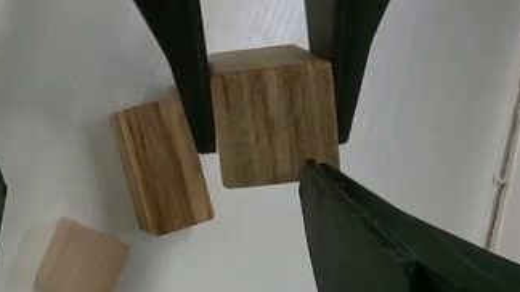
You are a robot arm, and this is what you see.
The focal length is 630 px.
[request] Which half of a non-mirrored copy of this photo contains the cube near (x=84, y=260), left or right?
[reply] Left
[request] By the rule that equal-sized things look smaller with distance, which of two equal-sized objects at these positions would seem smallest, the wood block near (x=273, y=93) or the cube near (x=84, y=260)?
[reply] The cube
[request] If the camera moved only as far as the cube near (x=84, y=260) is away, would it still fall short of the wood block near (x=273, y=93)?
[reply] No
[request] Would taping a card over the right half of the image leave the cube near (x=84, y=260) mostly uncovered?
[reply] Yes
